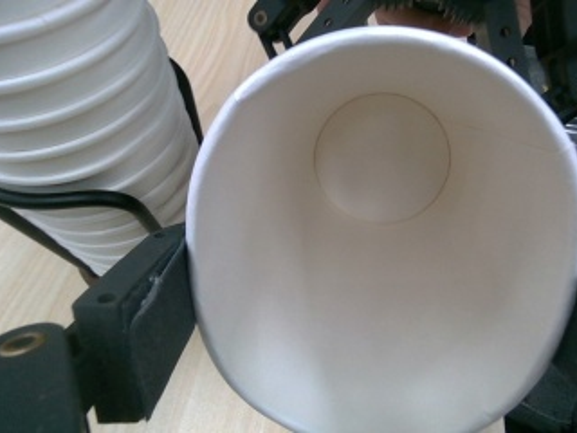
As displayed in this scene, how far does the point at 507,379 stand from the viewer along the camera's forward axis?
0.079 metres

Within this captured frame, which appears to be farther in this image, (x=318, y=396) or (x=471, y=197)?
(x=471, y=197)

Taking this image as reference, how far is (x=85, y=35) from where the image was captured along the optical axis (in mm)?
119

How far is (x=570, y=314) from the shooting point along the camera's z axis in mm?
72

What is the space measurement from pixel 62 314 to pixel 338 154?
213 mm

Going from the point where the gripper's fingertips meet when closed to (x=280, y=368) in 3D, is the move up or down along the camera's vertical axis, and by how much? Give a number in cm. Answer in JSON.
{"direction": "down", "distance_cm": 2.8}

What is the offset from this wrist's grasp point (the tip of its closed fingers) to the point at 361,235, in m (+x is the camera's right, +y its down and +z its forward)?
(0.010, 0.000, 0.036)

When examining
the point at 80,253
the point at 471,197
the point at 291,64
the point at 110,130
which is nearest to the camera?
the point at 291,64

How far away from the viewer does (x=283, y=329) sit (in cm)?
9.9

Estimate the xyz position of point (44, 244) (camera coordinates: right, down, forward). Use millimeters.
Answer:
(-125, 14, 209)

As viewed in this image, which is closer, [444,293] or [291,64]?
[291,64]

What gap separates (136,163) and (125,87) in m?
0.033

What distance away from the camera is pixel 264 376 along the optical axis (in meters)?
0.089

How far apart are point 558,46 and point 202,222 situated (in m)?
0.134

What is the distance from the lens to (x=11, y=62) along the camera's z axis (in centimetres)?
11.3

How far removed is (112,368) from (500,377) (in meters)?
0.076

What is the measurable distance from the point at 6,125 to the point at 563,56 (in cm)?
18.2

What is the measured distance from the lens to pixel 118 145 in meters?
0.148

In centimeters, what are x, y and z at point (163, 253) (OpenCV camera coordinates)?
(-2.4, 0.7, 7.8)

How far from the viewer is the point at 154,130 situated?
0.159 m

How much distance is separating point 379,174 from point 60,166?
116 millimetres

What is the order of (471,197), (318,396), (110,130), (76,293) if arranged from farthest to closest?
(76,293), (110,130), (471,197), (318,396)

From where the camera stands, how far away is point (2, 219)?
18.1cm

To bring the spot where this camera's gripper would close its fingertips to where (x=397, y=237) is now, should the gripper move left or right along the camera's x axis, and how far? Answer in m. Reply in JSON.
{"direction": "right", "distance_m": 0.023}

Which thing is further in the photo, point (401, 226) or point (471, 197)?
point (401, 226)

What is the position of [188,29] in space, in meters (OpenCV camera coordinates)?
(-0.105, -0.197, 0.421)

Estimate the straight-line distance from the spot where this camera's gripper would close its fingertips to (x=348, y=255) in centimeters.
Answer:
2.5
